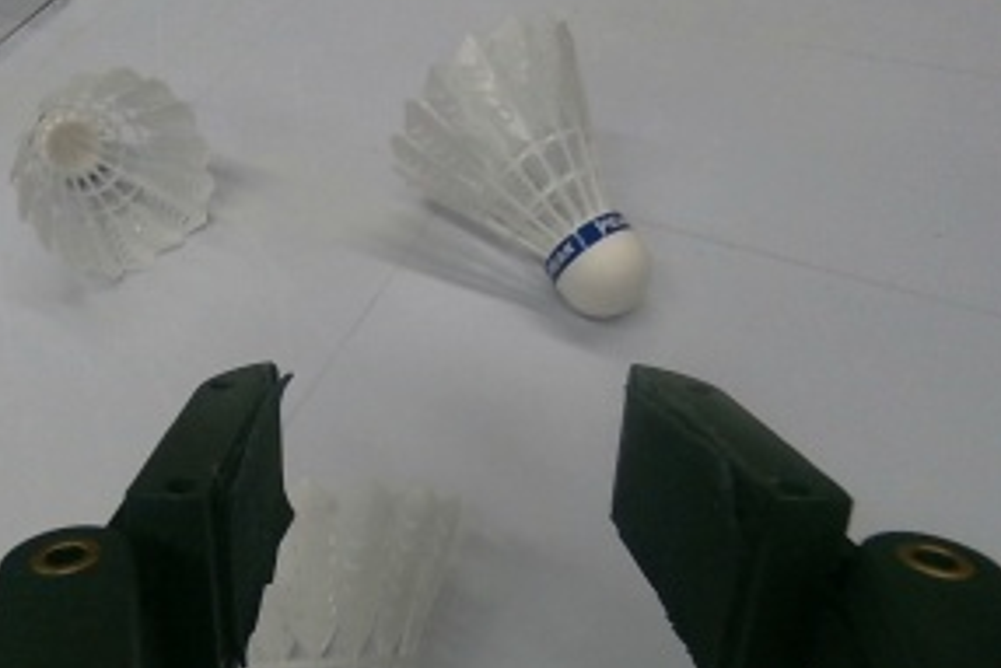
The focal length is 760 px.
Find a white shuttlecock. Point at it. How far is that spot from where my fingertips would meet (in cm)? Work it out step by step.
Where the fingertips would meet: at (450, 449), depth ≈ 11.2 cm
White shuttlecock: at (110, 180), depth ≈ 27.4 cm
Forward = object depth - fingertip depth = 27.4 - 11.2 = 16.2 cm
Right of the fingertips ≈ -11.0 cm
Down from the fingertips ≈ -8.8 cm
Straight-line distance = √(forward² + right² + down²) = √(16.2² + (-11.0)² + (-8.8)²) = 21.5 cm
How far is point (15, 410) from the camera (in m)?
0.232
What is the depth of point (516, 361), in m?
0.215
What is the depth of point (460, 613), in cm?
17.9
